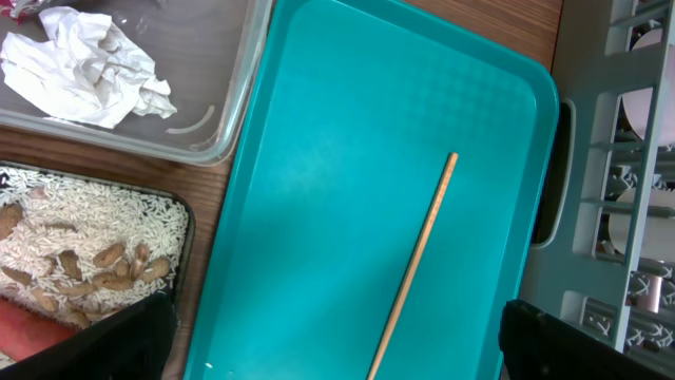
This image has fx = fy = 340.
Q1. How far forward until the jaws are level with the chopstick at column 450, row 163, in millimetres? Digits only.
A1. 243

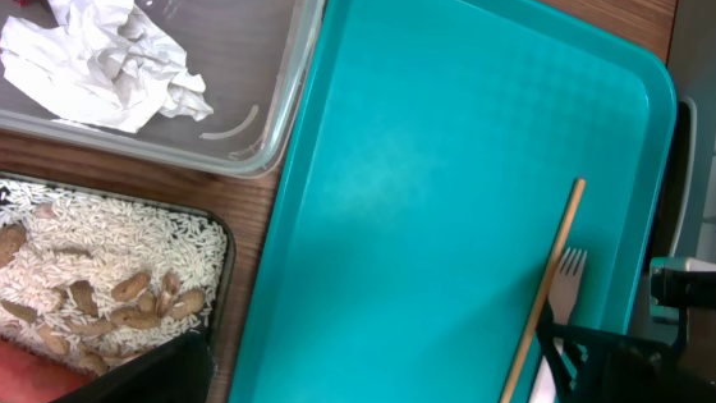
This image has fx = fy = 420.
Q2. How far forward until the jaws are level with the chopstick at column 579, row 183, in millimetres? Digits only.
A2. 249

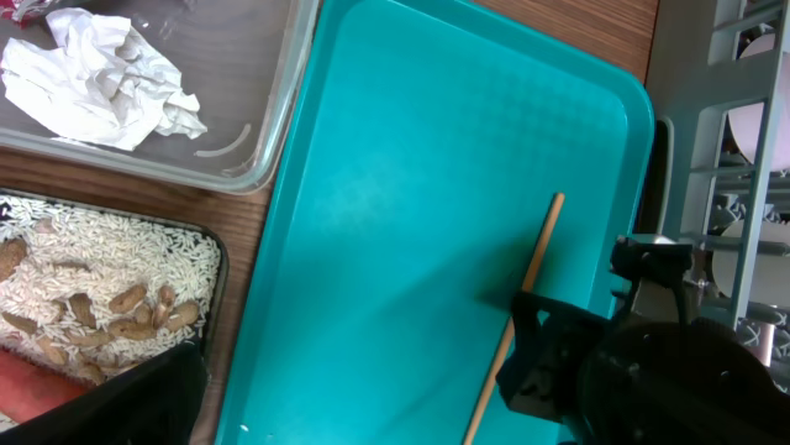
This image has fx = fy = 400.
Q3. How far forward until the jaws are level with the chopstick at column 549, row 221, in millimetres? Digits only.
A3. 239

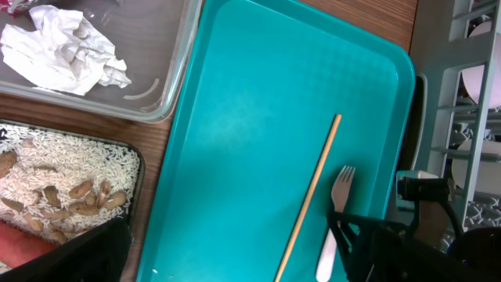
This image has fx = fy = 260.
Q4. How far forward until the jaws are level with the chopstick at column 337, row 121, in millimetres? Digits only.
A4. 245

